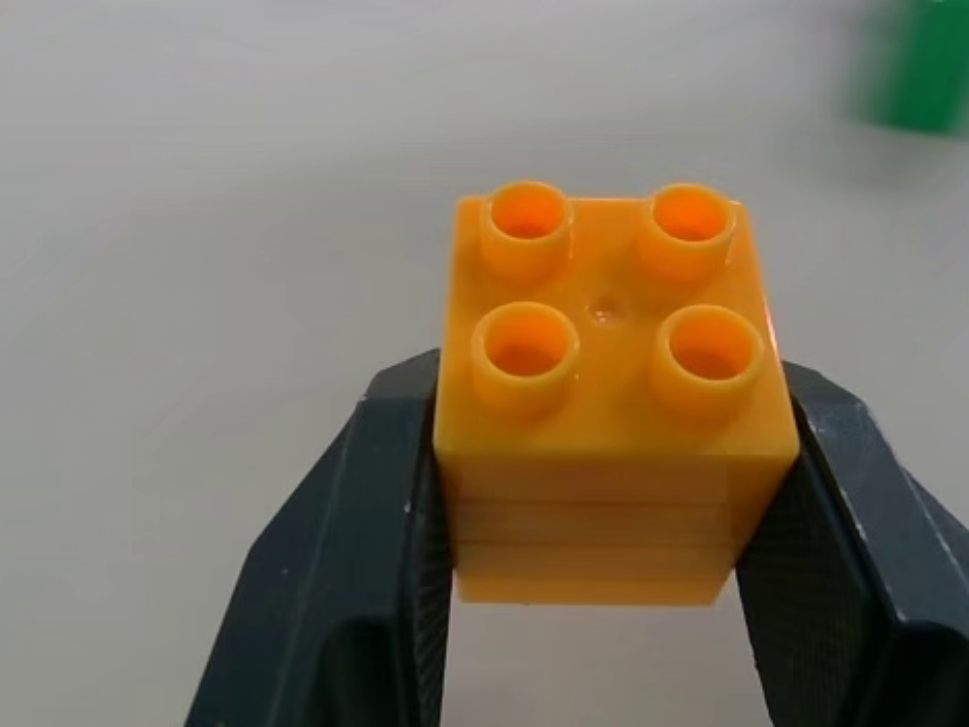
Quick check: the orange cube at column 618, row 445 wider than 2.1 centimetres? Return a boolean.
True
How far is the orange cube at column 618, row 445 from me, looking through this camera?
7.3 centimetres.
